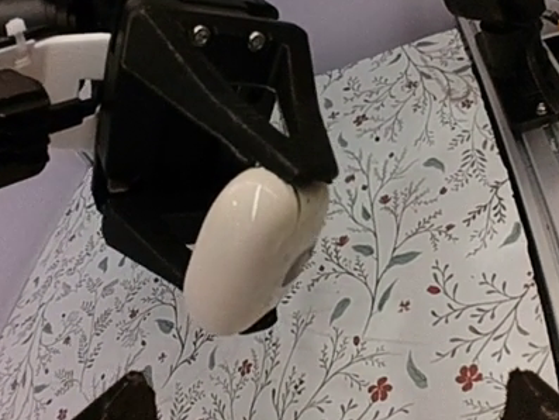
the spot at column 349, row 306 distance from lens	0.383 meters.
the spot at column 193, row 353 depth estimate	0.433 meters.
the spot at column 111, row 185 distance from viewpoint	0.184 meters.
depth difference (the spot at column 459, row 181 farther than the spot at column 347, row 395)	0.078 meters.
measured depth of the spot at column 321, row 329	0.383 meters.
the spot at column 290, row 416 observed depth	0.341 meters.
